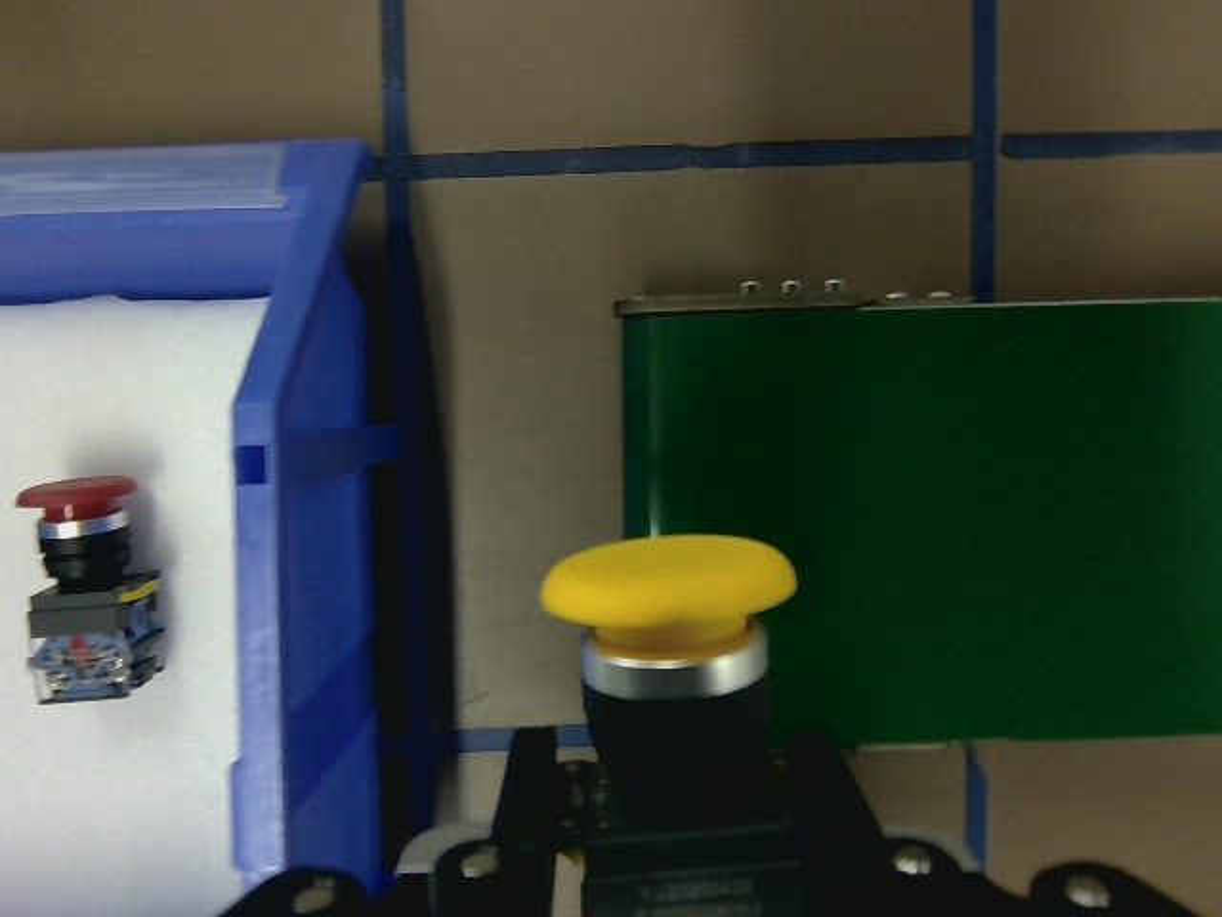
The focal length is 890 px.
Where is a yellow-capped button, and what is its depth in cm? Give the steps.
Position in the image: (673, 597)
Opposite edges: (541, 597), (787, 597)
Apparent size = 787 - 541 = 246 px
Actual size ≈ 4.2 cm
Depth = focal length · actual size / apparent size = 890 · 4.2 / 246 = 15.2 cm
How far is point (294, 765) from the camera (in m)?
0.270
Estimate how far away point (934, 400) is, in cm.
29.9
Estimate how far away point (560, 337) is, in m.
0.366
